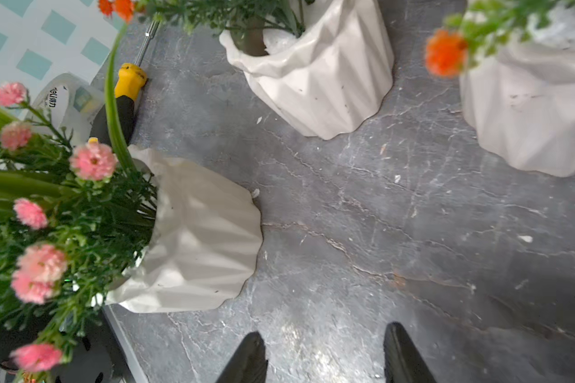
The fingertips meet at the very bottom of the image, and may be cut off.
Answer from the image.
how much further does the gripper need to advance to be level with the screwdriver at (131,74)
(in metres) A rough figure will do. 0.28 metres
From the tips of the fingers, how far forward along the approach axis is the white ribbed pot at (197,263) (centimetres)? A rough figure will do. 7 centimetres
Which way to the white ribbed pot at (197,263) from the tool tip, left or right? left
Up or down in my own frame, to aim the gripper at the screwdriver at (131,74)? up
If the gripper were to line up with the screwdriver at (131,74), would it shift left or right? left
